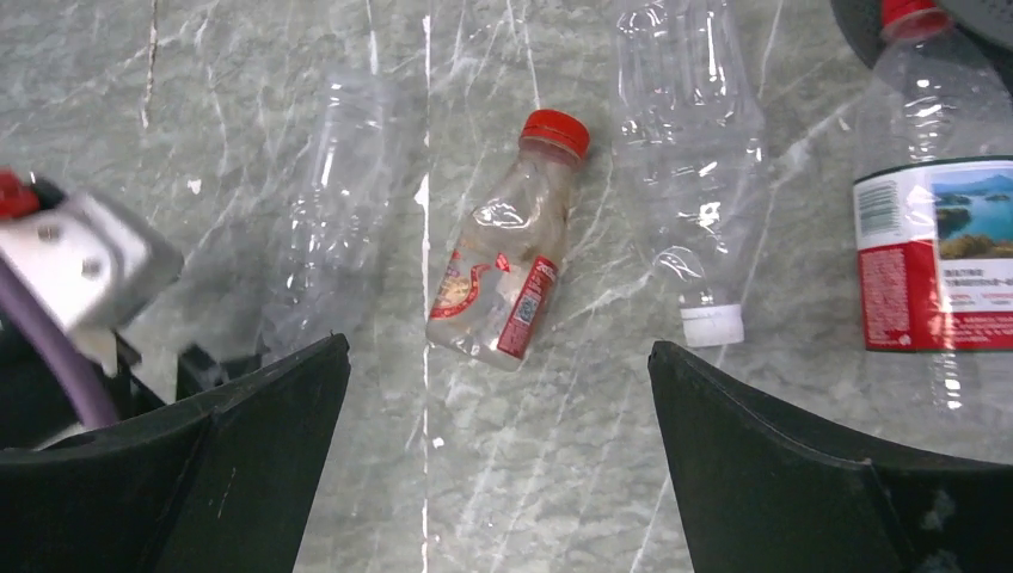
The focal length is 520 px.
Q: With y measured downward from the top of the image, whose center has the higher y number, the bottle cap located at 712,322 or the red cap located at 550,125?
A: the bottle cap
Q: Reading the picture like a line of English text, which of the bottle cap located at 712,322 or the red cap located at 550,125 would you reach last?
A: the bottle cap
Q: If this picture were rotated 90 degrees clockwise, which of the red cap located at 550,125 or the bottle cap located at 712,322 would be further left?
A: the bottle cap
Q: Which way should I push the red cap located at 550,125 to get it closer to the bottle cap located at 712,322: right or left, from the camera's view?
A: right
